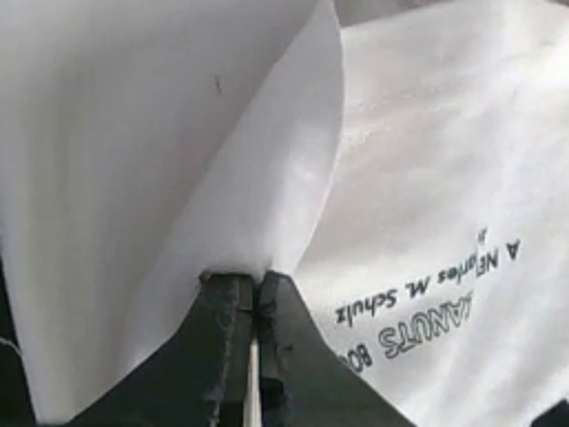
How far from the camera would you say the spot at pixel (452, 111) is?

The camera is 20.5 cm from the spot at pixel (452, 111).

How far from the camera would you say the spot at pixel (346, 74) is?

The camera is 18.9 cm from the spot at pixel (346, 74).

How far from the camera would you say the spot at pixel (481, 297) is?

The camera is 23.0 cm from the spot at pixel (481, 297).

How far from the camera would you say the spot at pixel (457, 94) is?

The camera is 20.4 cm from the spot at pixel (457, 94).

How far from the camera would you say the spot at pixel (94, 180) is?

The camera is 20.1 cm from the spot at pixel (94, 180).

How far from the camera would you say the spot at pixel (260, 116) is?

The camera is 17.7 cm from the spot at pixel (260, 116).

